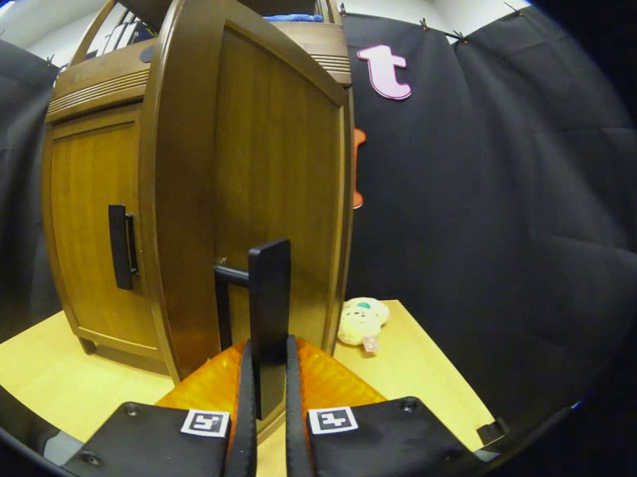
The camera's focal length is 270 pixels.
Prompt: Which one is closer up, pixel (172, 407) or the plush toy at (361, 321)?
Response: Pixel (172, 407).

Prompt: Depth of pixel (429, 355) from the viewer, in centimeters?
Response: 61.3 centimeters.

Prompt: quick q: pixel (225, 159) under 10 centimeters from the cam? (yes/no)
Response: No.

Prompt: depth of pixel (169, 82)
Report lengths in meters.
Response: 0.087 meters.

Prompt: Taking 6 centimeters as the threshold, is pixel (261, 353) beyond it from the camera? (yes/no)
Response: Yes.

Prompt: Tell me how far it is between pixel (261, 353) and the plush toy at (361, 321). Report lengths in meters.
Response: 0.621 meters.

